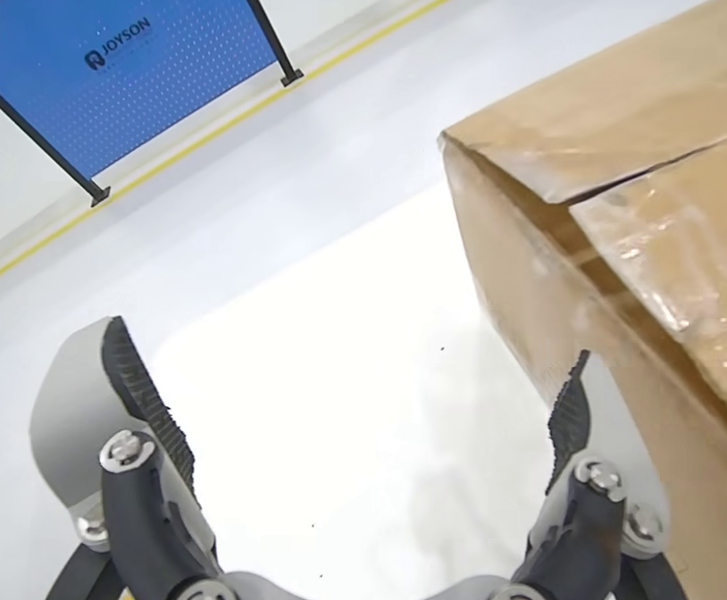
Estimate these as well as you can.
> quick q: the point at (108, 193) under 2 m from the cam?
no
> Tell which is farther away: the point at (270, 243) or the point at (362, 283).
point at (270, 243)
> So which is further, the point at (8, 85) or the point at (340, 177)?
point at (8, 85)
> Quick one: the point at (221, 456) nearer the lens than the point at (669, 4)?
yes
